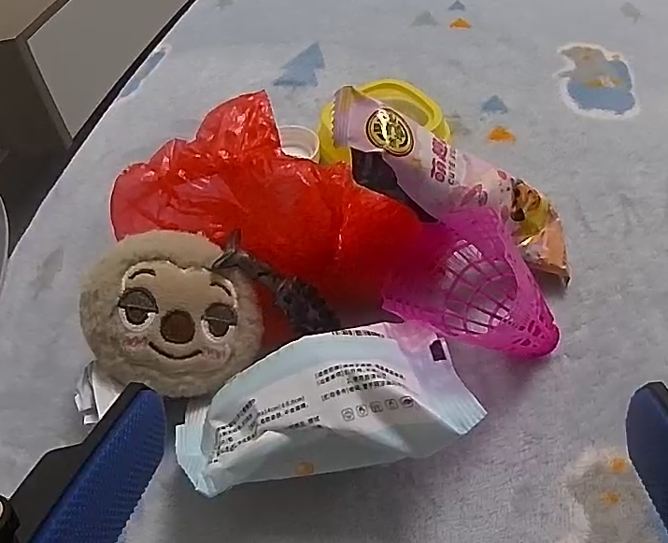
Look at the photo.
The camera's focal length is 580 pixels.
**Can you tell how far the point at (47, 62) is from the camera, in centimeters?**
71.0 centimeters

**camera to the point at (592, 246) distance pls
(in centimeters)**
26.1 centimeters

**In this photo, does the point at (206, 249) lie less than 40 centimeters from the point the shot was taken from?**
yes

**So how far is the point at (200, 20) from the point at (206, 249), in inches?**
12.2 inches

